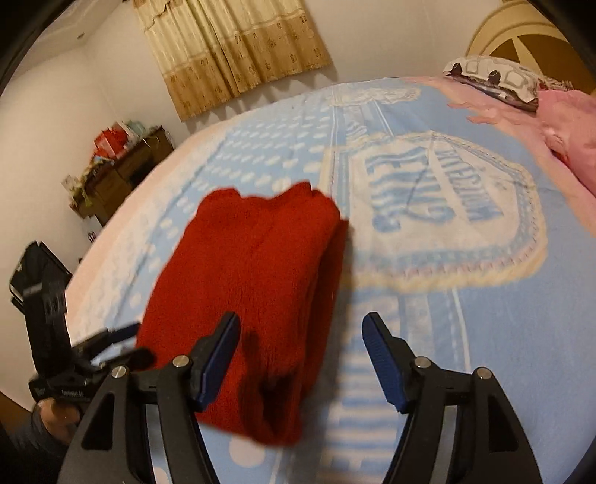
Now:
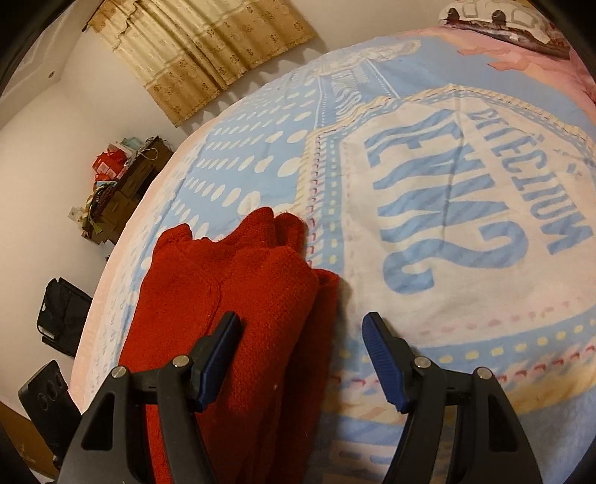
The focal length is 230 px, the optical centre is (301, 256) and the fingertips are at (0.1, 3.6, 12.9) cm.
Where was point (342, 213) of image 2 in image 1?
[349, 195]
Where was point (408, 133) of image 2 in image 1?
[394, 158]
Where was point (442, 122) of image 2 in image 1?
[417, 154]
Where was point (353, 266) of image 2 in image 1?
[355, 220]
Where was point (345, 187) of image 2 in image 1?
[351, 182]
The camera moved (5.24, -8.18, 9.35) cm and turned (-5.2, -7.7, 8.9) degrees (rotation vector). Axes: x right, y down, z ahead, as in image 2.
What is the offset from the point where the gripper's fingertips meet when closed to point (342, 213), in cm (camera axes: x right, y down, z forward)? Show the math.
Same point in image 1: (349, 195)
Lens distortion: too large to triangulate
Depth ~ 17.1 cm
Right of the camera = (x - centre x) * depth / focal length = (342 - 301) * 17.1 / 230 = 3.0 cm
Down from the camera = (y - centre y) * depth / focal length = (213 - 256) * 17.1 / 230 = -3.2 cm
From the fingertips = (right, down, depth) - fingertips = (3.0, -3.2, 17.1) - (0.1, 3.6, 12.9) = (2.9, -6.8, 4.2) cm
Would the fingertips close on that exact spot? no
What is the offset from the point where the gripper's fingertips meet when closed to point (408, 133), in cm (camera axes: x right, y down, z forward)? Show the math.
Same point in image 1: (394, 158)
Lens distortion: large, but it has little effect on this depth
Corrected for the turn = (394, 158) rotated by (5.2, 7.7, -8.9) degrees = (417, 107)
Parallax in y = 107 - 133 = -26 px
Pixels from centre = 107 - 256 = -149 px
Depth = (focal length * move down - pixels from centre * move ahead) / parallax = (230 * (-8.18) - (-149) * 9.35) / (-26) = (-1881.4 - (-1393.15)) / (-26) = -488.25 / (-26) = 18.8 cm
Right of the camera ~ 10.8 cm
Down from the camera ~ -12.4 cm
From the fingertips = (right, down, depth) - fingertips = (10.8, -12.4, 18.8) - (0.1, 3.6, 12.9) = (10.7, -16.0, 5.9) cm
Would the fingertips close on that exact spot? no
